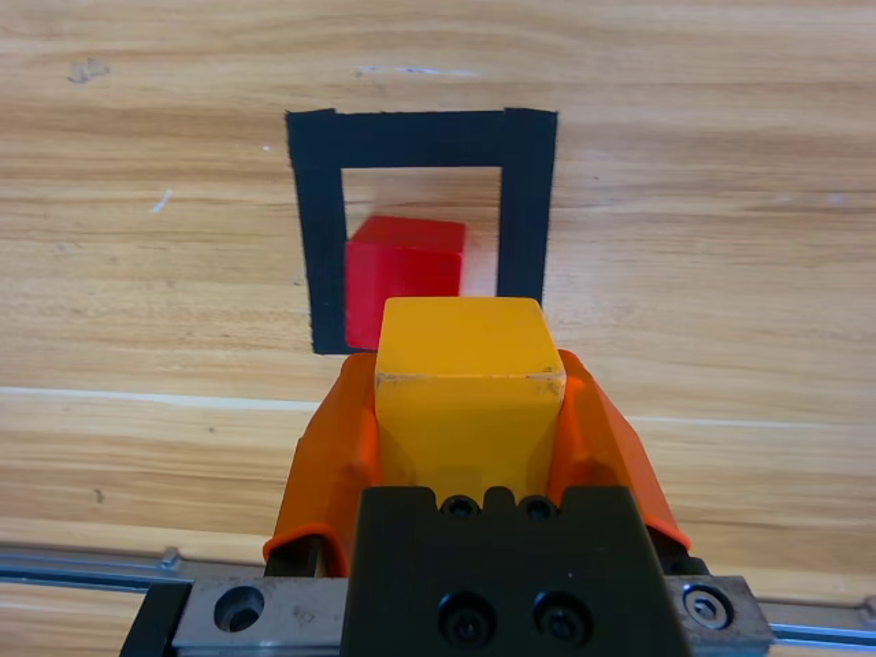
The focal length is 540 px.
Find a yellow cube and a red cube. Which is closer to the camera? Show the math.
Yellow cube: pixel (470, 382), depth ≈ 11.7 cm
Red cube: pixel (400, 256), depth ≈ 18.1 cm
Compare the depths: 11.7 < 18.1
Answer: yellow cube
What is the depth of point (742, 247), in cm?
20.8
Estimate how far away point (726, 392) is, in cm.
23.6
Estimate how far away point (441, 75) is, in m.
0.192
